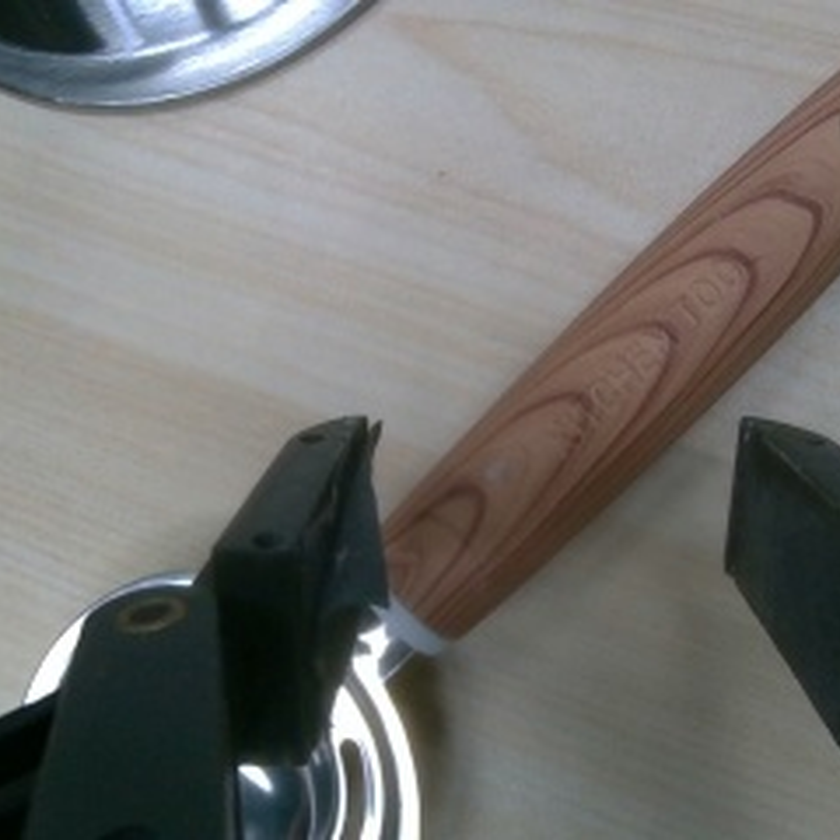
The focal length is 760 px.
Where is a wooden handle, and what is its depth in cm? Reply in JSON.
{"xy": [638, 365], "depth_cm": 11.7}
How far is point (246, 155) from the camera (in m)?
0.140
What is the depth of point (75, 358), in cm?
14.8
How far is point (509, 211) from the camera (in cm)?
13.2
